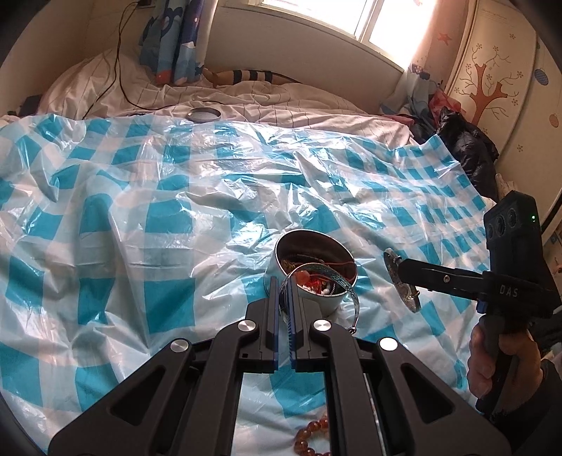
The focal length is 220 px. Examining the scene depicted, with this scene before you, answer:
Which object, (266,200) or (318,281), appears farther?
(266,200)

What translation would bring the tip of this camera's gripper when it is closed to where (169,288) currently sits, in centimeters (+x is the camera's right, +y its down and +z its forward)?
(-10.9, 2.5, 6.0)

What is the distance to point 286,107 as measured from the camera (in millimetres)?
713

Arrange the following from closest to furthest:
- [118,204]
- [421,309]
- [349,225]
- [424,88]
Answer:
[118,204]
[421,309]
[349,225]
[424,88]

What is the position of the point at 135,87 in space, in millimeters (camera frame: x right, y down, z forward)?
(-469, -461, 472)

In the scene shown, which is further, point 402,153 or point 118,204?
point 402,153

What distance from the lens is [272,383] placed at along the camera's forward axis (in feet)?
0.532

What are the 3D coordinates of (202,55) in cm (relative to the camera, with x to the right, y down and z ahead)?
(-29.5, -66.7, 59.4)

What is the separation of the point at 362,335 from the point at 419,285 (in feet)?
0.389

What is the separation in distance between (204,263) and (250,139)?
37.4 centimetres

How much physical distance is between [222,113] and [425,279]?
654 mm

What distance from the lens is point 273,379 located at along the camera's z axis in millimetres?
164

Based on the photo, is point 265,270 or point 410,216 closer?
point 265,270

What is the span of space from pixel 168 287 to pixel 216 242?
83 mm

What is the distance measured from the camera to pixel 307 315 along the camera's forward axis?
0.089 m

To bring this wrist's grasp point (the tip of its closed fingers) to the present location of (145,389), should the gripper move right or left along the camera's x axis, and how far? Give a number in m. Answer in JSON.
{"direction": "left", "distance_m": 0.044}

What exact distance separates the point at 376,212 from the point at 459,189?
23.00 inches

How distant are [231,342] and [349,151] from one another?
582 mm

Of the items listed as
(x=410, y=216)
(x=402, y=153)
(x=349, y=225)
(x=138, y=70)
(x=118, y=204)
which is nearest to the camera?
(x=118, y=204)

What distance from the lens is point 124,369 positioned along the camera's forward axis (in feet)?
0.398

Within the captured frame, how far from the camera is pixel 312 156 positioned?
0.478 m

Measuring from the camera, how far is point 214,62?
71.5 cm

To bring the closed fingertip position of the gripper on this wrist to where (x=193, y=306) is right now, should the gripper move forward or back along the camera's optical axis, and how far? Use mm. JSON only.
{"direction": "forward", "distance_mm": 60}

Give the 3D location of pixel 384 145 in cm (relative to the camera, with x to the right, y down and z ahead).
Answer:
(39.0, -30.7, 69.3)

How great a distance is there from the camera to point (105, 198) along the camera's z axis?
20.4 cm

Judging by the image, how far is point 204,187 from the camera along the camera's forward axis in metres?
0.300

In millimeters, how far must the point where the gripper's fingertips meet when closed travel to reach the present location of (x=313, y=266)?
107
